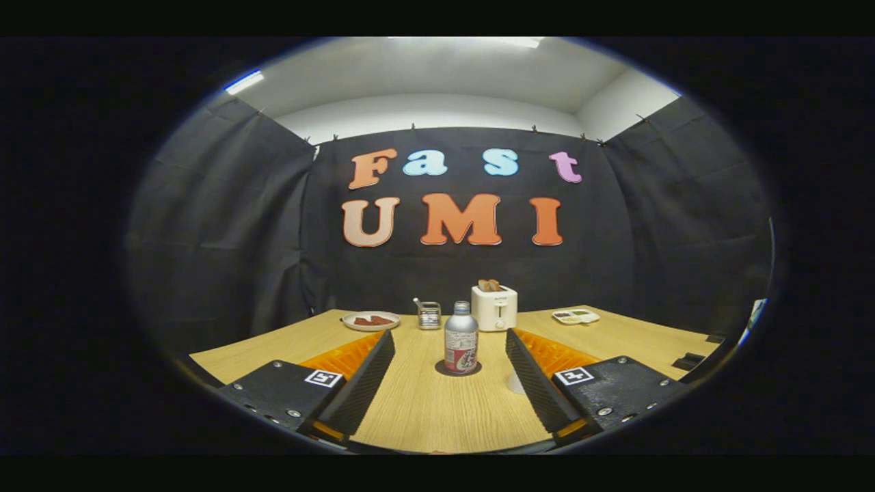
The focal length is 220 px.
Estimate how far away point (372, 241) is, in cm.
104.2
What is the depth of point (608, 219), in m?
0.89
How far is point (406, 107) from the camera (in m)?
1.26
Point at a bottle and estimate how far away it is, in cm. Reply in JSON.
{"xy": [461, 340], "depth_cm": 38.1}
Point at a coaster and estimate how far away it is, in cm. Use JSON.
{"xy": [441, 370], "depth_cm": 41.1}
